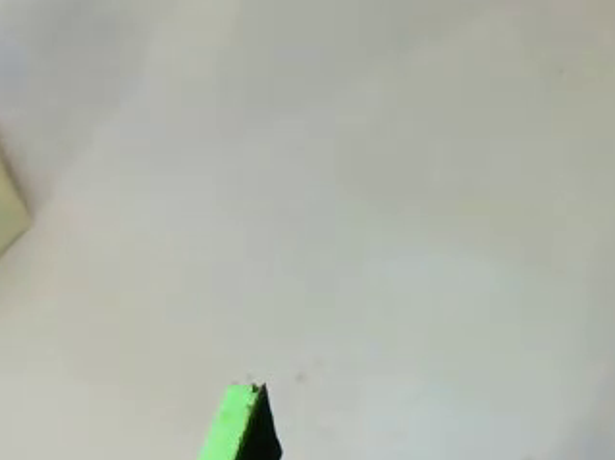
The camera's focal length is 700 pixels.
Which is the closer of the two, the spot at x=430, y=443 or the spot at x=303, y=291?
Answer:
spot at x=430, y=443
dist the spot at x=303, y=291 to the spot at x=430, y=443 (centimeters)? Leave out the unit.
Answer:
9.8
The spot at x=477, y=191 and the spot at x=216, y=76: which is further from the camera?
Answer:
spot at x=216, y=76
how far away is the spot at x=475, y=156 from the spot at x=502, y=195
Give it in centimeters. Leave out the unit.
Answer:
2.6
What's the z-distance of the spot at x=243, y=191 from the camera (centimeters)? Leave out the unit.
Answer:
38.2
